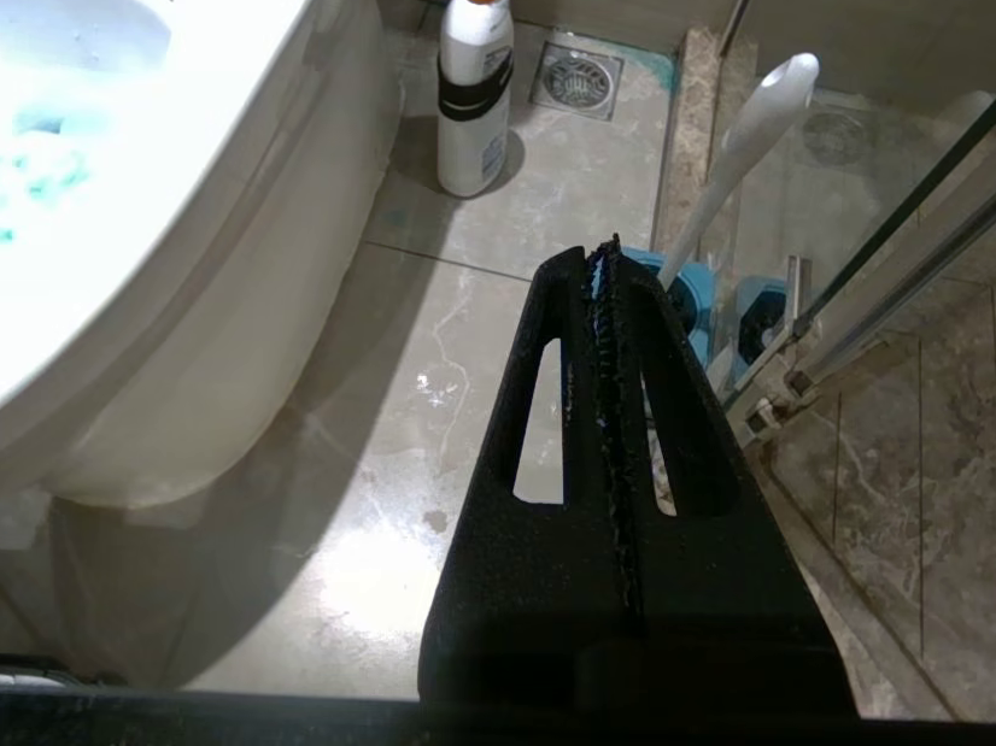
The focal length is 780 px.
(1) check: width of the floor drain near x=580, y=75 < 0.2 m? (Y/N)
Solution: Y.
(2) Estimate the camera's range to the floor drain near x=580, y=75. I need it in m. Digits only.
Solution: 0.962
